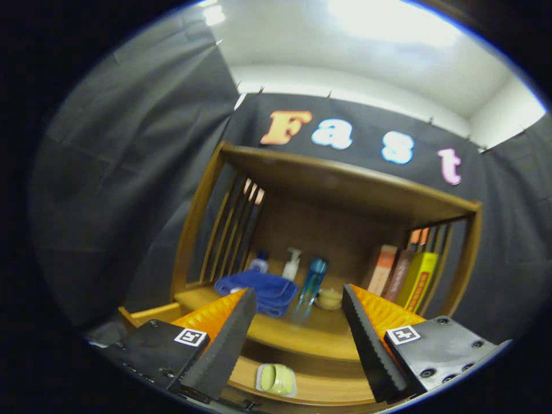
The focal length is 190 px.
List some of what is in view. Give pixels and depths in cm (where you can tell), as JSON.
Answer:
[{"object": "small jar", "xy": [330, 297], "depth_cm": 50.6}, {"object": "open drawer", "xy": [321, 388]}, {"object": "blue towel", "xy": [261, 291], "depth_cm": 42.9}, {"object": "cabinet", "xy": [338, 190], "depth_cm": 46.0}]

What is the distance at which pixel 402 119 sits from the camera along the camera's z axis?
3.329 ft

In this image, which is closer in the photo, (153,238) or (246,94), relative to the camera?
(153,238)

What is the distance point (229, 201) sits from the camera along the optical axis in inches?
20.78

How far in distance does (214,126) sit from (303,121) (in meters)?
0.665

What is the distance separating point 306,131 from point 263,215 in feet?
2.723

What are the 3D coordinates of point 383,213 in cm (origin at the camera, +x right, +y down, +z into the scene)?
(32.1, 1.8, 50.2)

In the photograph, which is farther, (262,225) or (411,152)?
(411,152)

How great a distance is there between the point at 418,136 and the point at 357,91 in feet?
2.510

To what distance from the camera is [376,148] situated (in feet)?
3.285

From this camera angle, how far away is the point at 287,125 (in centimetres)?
126.3

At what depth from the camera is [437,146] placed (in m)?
0.874

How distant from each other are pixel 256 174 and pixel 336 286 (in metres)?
0.507

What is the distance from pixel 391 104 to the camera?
1165mm

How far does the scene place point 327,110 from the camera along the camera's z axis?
1218 millimetres

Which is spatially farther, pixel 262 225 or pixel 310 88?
pixel 310 88

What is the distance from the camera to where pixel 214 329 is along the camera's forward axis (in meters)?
0.073

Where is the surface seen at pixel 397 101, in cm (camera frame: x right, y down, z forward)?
(103.5, -111.8, 116.5)
